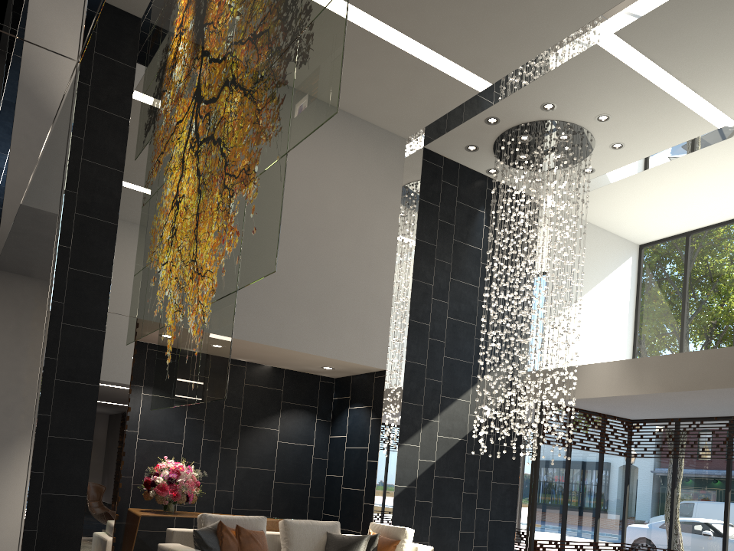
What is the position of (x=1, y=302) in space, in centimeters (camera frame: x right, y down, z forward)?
(-132, 10, 243)

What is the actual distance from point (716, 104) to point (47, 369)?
25.7ft

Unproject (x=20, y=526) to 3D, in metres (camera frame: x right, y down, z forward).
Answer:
(-1.27, 0.89, 2.26)

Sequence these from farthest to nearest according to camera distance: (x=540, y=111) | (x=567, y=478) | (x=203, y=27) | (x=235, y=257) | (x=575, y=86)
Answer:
(x=567, y=478)
(x=540, y=111)
(x=575, y=86)
(x=203, y=27)
(x=235, y=257)

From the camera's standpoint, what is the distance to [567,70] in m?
7.94

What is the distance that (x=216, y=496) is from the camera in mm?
8263

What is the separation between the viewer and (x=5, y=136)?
8.48 feet

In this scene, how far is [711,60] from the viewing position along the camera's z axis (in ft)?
24.8

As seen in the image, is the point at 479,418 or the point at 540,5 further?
the point at 479,418

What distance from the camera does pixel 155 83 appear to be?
19.6 feet

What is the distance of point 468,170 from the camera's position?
10.1 m

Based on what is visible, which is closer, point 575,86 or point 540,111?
point 575,86

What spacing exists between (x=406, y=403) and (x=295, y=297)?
6.74ft

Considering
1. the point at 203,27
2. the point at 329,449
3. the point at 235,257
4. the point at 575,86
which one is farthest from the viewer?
the point at 329,449

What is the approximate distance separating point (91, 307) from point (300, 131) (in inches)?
174

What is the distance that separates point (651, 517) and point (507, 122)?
664 cm

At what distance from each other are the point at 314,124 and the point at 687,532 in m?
9.71

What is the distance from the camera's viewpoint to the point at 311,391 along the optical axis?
939cm

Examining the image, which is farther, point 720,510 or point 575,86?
point 720,510

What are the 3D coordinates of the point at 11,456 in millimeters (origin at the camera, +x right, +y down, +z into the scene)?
(-1293, 640, 2307)

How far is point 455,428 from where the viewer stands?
9.09 meters

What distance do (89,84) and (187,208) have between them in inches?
138

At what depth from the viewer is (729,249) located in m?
10.9
